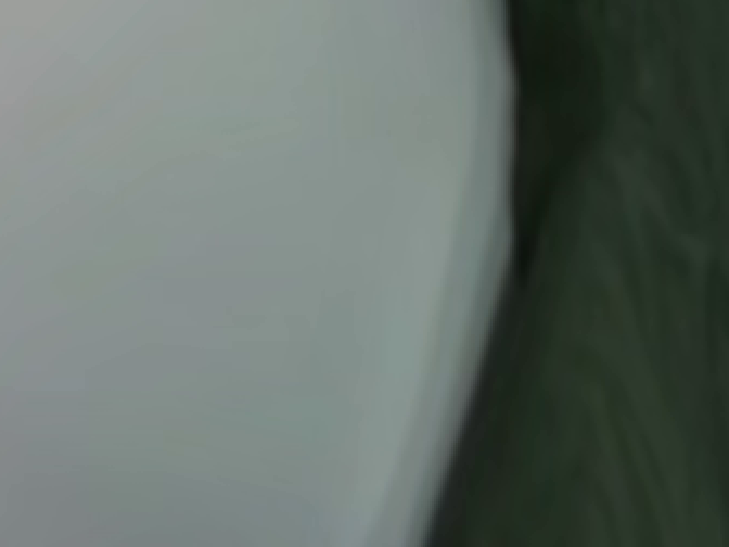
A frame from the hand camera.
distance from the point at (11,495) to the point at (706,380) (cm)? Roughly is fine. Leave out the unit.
21

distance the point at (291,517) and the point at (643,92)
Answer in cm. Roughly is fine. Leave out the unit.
20

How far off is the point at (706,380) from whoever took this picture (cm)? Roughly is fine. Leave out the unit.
32

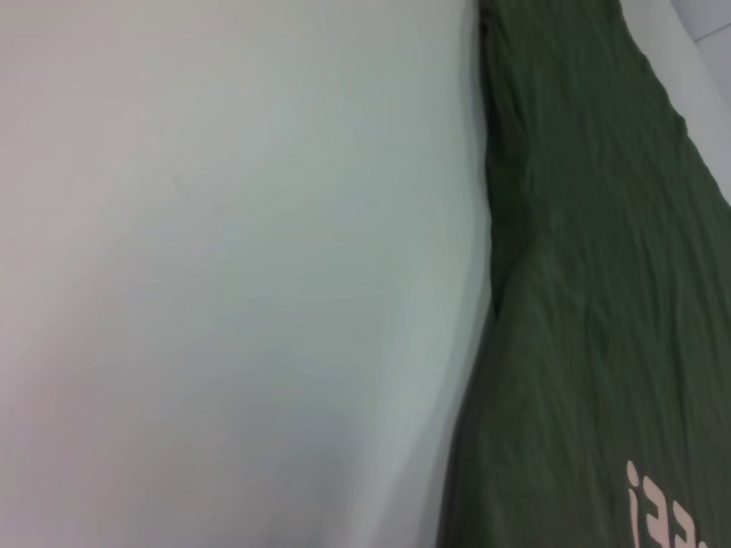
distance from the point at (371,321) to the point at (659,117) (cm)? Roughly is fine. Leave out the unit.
53

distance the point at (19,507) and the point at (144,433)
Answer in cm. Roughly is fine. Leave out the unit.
3

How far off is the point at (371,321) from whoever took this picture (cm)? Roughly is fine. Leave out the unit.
23

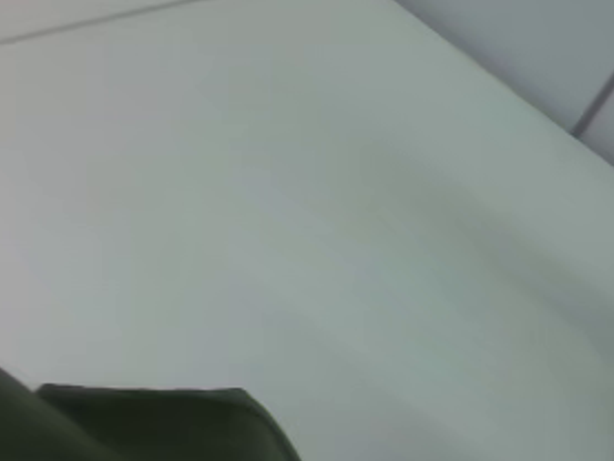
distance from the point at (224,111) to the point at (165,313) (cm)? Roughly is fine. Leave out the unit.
16

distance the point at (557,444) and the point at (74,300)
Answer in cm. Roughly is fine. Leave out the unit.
20

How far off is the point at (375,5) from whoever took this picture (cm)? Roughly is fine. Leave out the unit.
80

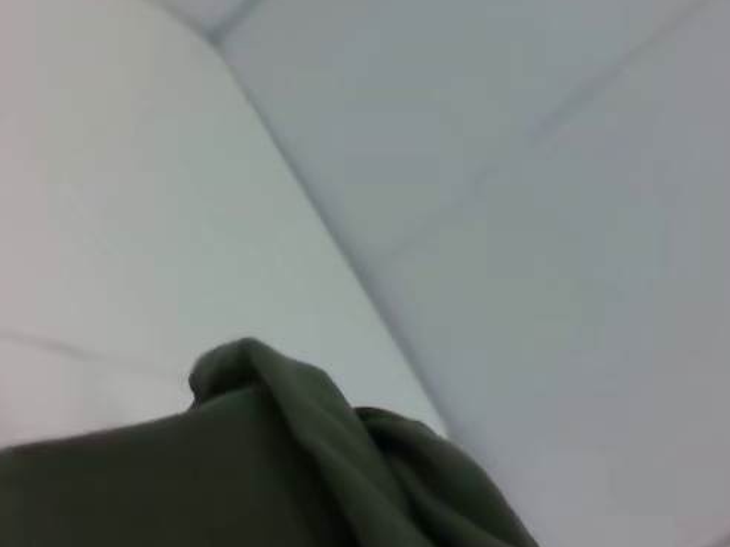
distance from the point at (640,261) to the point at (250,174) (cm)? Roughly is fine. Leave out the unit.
34

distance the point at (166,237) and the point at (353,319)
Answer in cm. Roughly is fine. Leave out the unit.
23

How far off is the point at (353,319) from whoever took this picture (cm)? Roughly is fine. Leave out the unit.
77

